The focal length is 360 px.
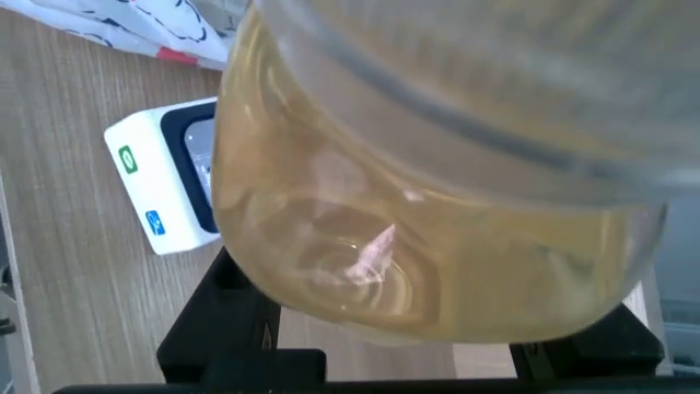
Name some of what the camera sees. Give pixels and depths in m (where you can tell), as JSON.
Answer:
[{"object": "scanner", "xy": [164, 180], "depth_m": 0.222}, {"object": "bottle", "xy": [439, 219]}]

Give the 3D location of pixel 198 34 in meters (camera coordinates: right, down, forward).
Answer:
(-0.090, -0.096, 0.211)

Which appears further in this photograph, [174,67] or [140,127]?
[174,67]

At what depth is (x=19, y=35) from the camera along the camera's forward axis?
0.217m

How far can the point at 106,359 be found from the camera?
0.229 metres

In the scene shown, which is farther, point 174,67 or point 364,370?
point 364,370

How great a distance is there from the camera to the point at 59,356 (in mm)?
213

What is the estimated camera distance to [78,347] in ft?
0.720

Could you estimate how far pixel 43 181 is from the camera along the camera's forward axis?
0.217 metres

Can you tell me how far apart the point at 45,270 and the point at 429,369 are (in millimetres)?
465

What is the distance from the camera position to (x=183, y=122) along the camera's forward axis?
228 mm

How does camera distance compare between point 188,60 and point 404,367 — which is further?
point 404,367

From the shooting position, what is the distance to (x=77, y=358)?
0.219m

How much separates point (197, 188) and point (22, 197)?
9.7 cm

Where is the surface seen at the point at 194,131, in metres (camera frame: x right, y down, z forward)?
(-0.102, -0.042, 0.233)

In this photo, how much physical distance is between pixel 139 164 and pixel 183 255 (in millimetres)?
80

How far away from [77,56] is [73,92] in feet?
0.084

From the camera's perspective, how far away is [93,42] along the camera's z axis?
0.245 meters
